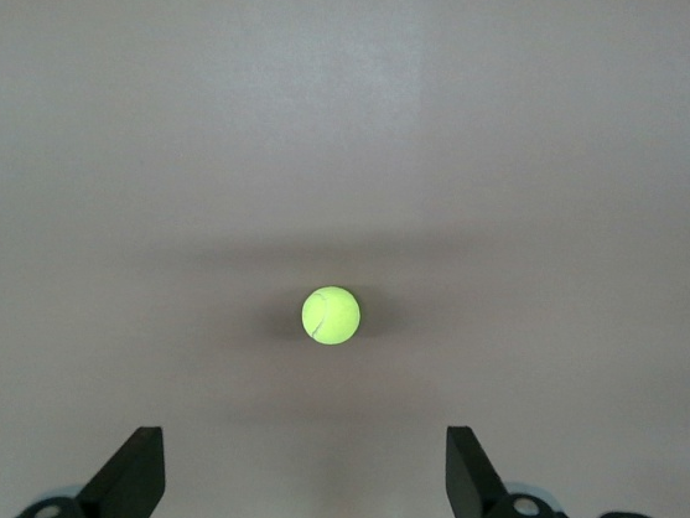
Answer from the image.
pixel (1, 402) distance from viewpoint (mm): 604
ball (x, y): (331, 314)
